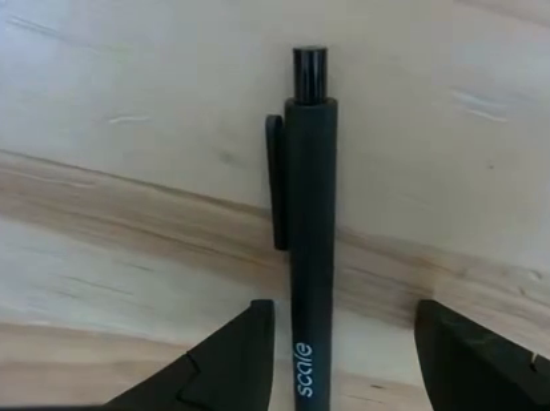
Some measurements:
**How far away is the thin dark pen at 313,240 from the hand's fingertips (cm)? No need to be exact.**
Close to 2 centimetres.

